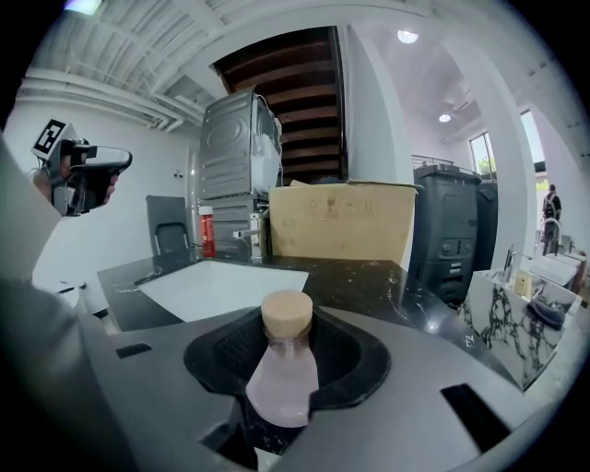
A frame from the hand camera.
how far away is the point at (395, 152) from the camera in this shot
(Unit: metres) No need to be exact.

I'd say 0.55 m.

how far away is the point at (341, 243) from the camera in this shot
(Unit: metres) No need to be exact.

I'd say 0.48 m.

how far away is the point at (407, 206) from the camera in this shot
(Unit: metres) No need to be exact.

I'd say 0.38 m.

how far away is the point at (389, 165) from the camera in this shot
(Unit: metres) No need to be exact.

I'd say 0.63 m.

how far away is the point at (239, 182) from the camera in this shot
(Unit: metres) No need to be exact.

I'd say 0.83 m.

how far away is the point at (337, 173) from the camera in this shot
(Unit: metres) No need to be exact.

I'd say 2.26 m.

